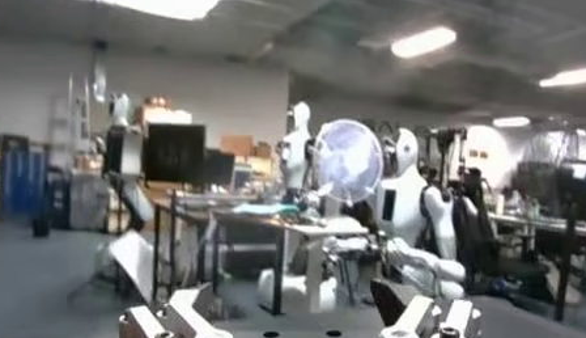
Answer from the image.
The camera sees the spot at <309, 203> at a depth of 9.1 ft.
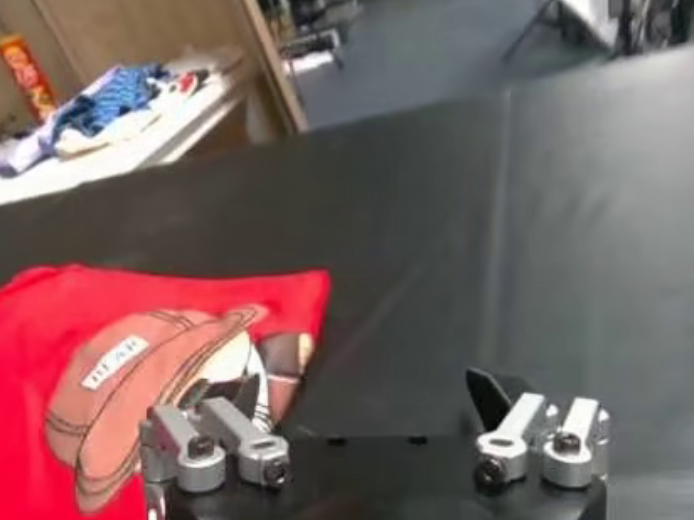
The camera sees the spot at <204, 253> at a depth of 1.5 ft.
